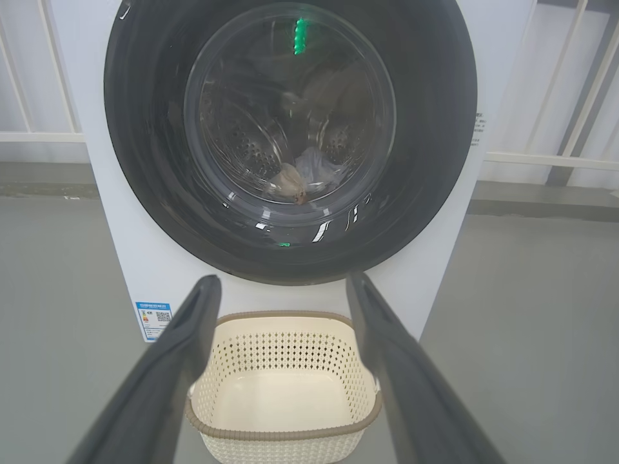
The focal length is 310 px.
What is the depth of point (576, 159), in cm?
133.5
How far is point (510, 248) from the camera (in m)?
1.07
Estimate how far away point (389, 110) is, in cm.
42.3
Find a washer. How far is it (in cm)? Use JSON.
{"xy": [354, 92], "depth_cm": 43.7}
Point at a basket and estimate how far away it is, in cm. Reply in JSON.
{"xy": [285, 397], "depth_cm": 56.6}
